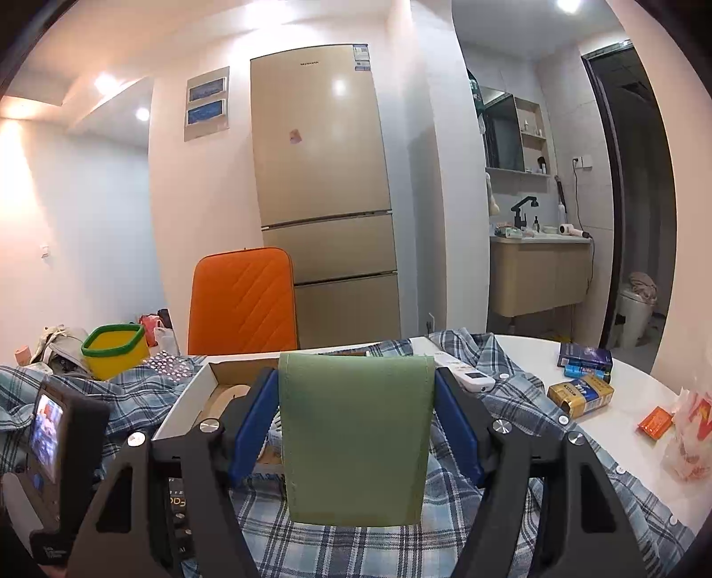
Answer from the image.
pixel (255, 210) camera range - 1.46 meters
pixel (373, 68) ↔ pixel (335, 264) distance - 1.36 meters
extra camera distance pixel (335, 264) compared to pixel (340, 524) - 0.97 meters
